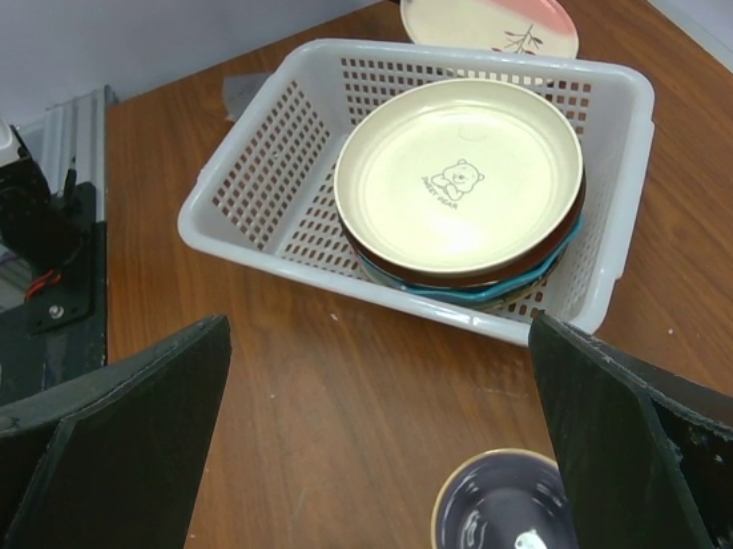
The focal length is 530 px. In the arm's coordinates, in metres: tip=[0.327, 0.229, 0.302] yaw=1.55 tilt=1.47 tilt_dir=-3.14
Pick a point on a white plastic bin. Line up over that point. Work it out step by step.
White plastic bin: at (258, 210)
Where the gripper would land: (455, 501)
Gap right in the picture ≈ -0.168 m
Gap up in the picture ≈ 0.259 m
Picture right, in the arm's axes = (cos(yaw), sin(yaw)) = (cos(1.55), sin(1.55)) = (0.021, 1.000)
Picture up, in the arm's axes = (-sin(yaw), cos(yaw)) = (-1.000, 0.021)
Move = gap right × picture right + gap up × picture up = -0.168 × (0.021, 1.000) + 0.259 × (-1.000, 0.021) = (-0.263, -0.163) m
New position = tip + move = (0.327, 0.229) + (-0.263, -0.163) = (0.064, 0.066) m
Distance to move = √((-0.263)² + (-0.163)²) = 0.309 m
Lined up before moving (within 0.02 m)? 0.309 ≥ 0.02, so no
